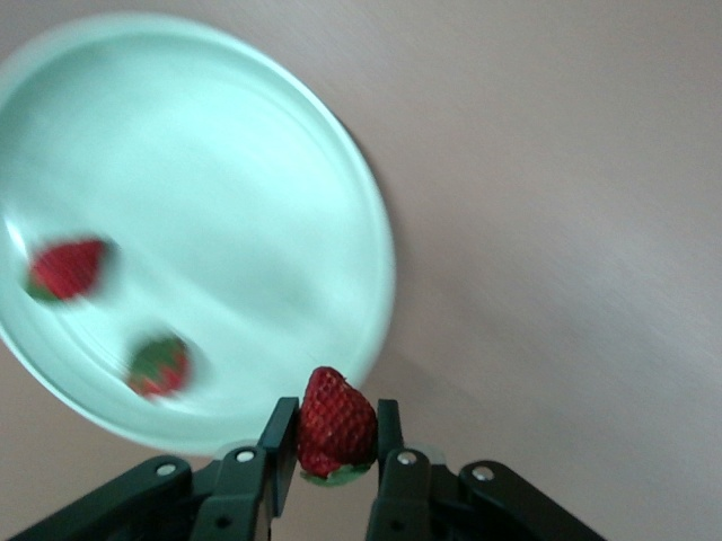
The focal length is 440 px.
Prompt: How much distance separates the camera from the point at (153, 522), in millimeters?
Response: In this image, the depth of the point at (153, 522) is roughly 103 mm.

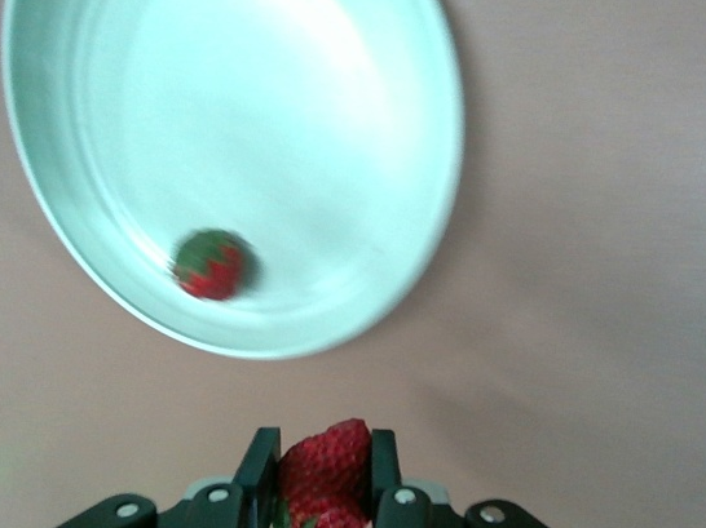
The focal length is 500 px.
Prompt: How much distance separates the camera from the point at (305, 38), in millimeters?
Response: In this image, the depth of the point at (305, 38) is roughly 195 mm.

